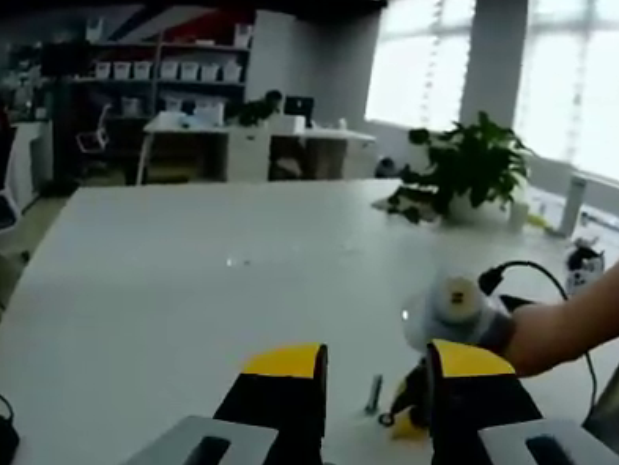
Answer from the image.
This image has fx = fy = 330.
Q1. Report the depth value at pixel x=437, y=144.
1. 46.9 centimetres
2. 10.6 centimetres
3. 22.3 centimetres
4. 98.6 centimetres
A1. 4

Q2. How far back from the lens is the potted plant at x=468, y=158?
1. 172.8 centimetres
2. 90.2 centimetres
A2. 2

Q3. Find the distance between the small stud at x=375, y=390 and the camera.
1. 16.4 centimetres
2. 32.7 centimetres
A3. 2

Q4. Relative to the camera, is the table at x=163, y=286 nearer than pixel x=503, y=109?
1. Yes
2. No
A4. 1

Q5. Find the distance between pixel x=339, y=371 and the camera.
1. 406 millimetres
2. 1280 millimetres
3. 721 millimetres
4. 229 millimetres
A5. 1

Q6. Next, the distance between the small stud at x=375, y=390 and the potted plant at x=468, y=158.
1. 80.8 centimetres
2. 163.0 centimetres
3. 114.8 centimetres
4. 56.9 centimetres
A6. 1

